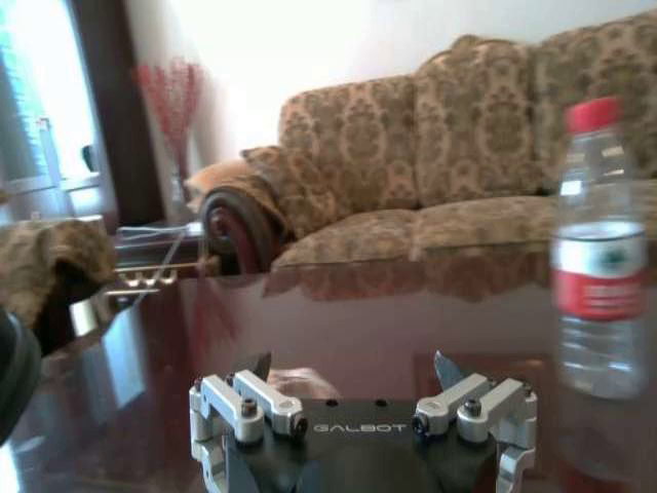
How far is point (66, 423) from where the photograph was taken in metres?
0.410

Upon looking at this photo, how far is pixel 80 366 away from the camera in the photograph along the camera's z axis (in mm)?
550

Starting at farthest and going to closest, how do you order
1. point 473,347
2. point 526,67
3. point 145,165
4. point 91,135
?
point 145,165
point 91,135
point 526,67
point 473,347

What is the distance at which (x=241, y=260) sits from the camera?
54.41 inches

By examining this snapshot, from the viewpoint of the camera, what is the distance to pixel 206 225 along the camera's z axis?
1.403 metres

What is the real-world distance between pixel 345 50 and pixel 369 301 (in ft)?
5.501

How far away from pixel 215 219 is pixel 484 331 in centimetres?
115.7

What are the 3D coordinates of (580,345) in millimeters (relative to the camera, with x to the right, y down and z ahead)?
(251, 70, 332)

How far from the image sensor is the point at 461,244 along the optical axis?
1064mm

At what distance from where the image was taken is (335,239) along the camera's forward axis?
1283mm

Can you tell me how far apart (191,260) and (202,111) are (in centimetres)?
110.7

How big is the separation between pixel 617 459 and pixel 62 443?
541 mm

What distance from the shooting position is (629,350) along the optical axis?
319mm

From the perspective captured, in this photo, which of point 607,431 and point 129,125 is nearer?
point 607,431

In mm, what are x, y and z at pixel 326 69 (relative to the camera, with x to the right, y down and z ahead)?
(-22, -838, 2042)

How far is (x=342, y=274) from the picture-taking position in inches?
30.92

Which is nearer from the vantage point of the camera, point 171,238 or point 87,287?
point 87,287

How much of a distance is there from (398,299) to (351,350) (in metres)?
0.177

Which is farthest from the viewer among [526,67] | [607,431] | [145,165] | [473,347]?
[145,165]

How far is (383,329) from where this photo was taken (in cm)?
51.3

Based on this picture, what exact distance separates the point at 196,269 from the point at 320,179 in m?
0.645

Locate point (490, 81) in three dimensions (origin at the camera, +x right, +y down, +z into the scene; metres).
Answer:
(0.743, -0.594, 1.546)

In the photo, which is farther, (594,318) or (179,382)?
(179,382)
